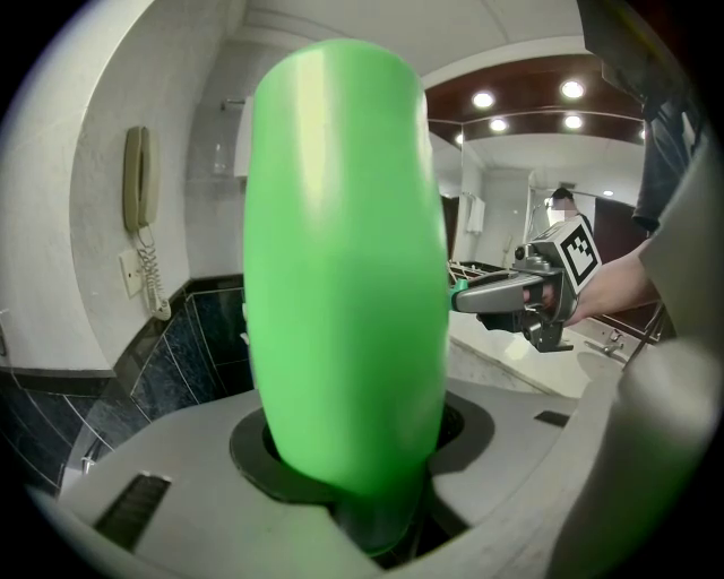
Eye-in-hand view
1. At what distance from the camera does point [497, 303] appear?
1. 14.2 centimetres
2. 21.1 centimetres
1
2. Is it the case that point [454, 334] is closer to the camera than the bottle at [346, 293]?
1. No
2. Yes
1
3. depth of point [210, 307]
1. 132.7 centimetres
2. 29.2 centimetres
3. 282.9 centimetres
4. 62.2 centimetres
4
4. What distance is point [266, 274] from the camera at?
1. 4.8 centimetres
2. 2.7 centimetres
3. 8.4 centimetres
1
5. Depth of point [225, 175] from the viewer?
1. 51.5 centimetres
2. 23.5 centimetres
1
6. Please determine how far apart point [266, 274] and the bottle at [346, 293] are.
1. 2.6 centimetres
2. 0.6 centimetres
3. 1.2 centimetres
1
